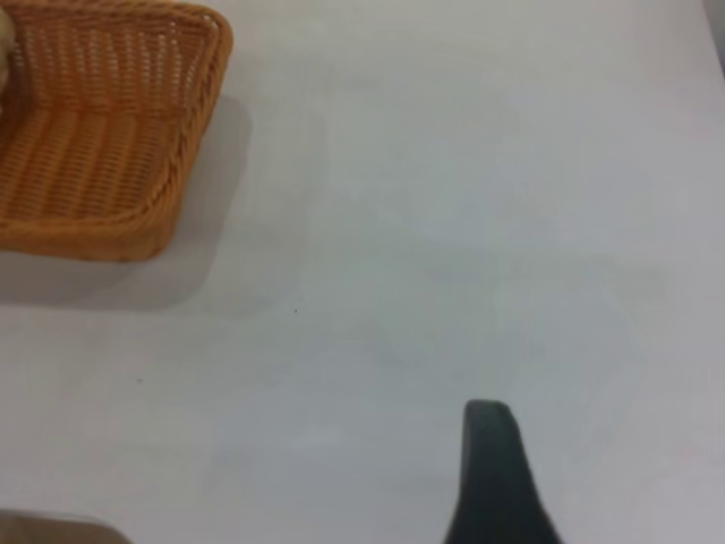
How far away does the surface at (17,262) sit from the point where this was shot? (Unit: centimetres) 49.9 centimetres.
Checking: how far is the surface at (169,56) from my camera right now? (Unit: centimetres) 52.7 centimetres.
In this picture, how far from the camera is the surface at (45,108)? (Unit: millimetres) 561 millimetres.
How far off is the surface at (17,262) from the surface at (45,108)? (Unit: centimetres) 14.0 centimetres.
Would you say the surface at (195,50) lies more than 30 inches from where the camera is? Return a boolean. False
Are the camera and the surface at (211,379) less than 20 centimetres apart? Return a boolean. False
